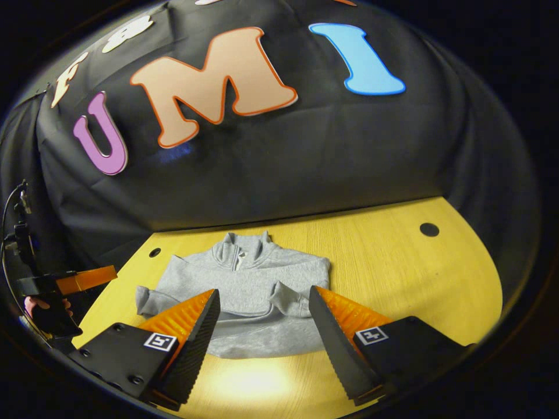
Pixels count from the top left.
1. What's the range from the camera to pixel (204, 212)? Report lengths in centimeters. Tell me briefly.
Along the camera's viewing axis, pixel (204, 212) is 54.2cm out.
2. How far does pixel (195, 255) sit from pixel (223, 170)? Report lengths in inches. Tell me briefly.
distance from pixel (223, 170) to pixel (195, 255) is roughly 11.0in
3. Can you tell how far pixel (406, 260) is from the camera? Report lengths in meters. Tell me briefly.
The depth of pixel (406, 260) is 0.298m.
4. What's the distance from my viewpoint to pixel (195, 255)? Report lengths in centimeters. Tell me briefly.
The camera sees pixel (195, 255) at a depth of 47.4cm.
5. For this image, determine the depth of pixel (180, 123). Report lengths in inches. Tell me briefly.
Pixel (180, 123) appears at a camera distance of 15.0in.
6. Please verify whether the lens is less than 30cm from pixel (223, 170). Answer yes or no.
no
